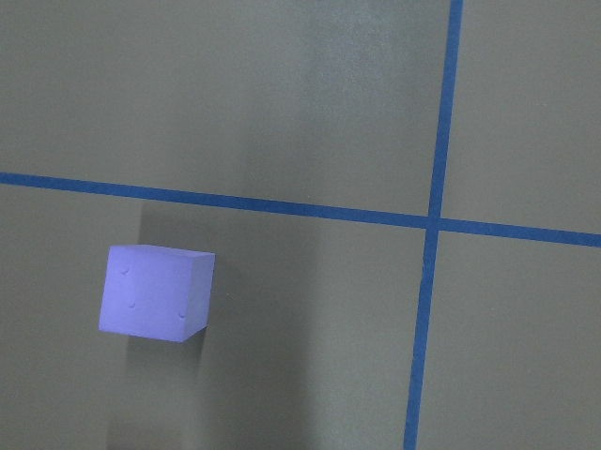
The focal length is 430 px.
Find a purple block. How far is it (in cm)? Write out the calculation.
Location: (157, 286)
Endpoints: (104, 286), (209, 299)
Apparent size = sqrt((209 - 104)^2 + (299 - 286)^2) = 106 px
Real size: about 7.9 cm
Depth = focal length * real size / apparent size = 430 * 7.9 / 106 = 32.0 cm
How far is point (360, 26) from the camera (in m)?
0.361
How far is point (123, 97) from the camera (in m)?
0.373
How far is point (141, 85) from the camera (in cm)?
37.2
